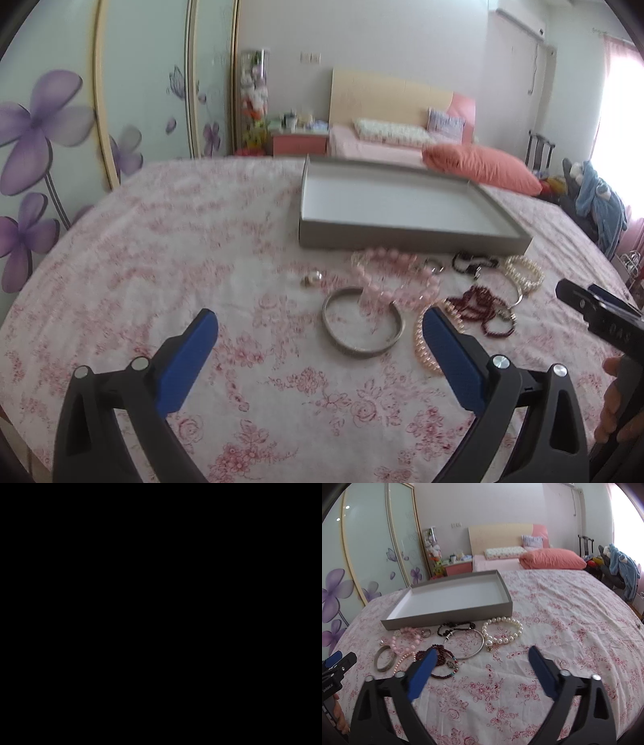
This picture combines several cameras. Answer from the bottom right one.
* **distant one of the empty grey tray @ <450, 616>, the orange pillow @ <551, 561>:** The orange pillow
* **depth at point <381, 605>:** 0.397 m
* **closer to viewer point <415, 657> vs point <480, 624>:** Point <415, 657>
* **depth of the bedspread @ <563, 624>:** 0.205 m
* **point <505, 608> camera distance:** 0.231 m
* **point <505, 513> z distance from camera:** 1.628 m
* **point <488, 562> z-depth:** 1.627 m
